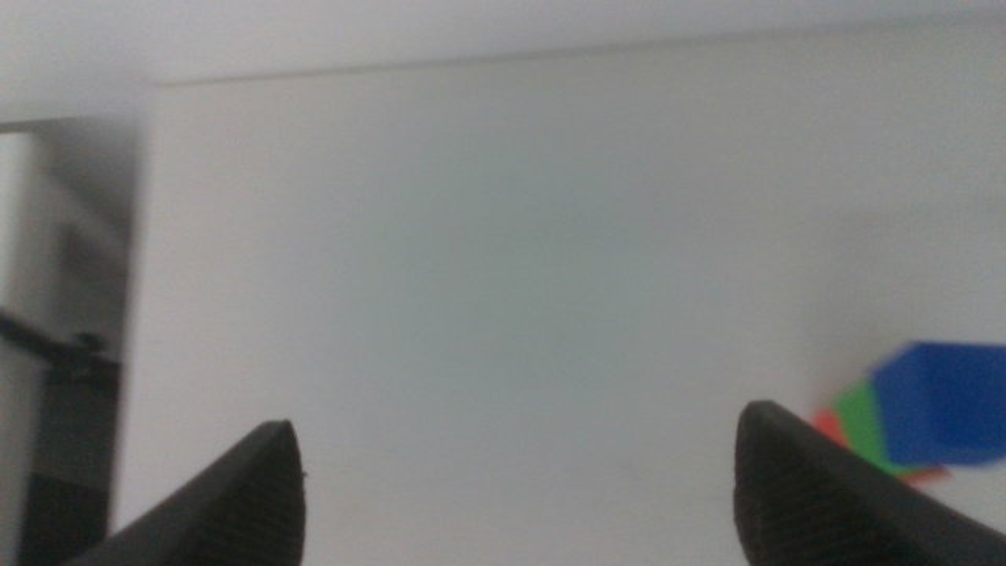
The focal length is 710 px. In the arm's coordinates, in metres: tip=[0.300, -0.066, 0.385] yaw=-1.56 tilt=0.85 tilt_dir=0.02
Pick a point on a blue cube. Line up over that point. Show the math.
Blue cube: pixel (948, 403)
Spot straight below the gripper: below the picture
Gap right in the picture ≈ 0.191 m
Gap up in the picture ≈ 0.063 m
Picture right, in the arm's axes = (cos(yaw), sin(yaw)) = (cos(-1.56), sin(-1.56)) = (0.011, -1.000)
Picture up, in the arm's axes = (-sin(yaw), cos(yaw)) = (1.000, 0.011)
Move = gap right · picture right + gap up · picture up = 0.191 · (0.011, -1.000) + 0.063 · (1.000, 0.011) = (0.065, -0.190) m
New position = tip + move = (0.300, -0.066) + (0.065, -0.190) = (0.365, -0.256) m
Length of the move = √(0.065² + (-0.190)²) = 0.201 m
Lined up before moving (within 0.02 m)? 0.201 ≥ 0.02, so no
